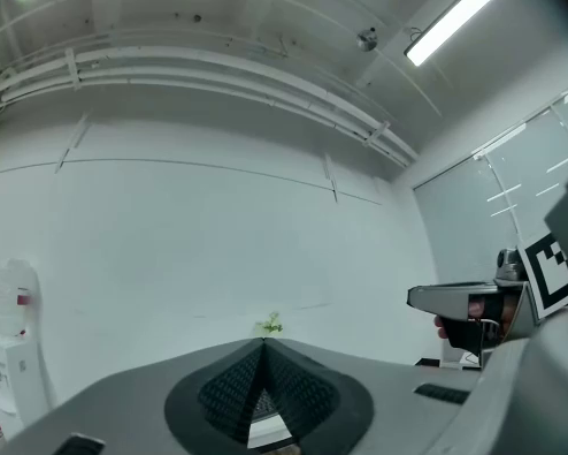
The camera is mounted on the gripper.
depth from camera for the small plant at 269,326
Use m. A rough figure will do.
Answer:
Its depth is about 1.1 m.
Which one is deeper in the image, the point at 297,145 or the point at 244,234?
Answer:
It's the point at 297,145.
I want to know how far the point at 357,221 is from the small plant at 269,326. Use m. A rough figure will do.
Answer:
Just about 1.6 m.
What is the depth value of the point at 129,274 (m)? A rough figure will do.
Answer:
The camera is 0.8 m from the point at 129,274.
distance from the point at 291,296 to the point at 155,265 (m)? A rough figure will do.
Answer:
1.0 m
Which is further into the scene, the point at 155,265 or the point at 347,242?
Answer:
The point at 347,242 is the farther one.
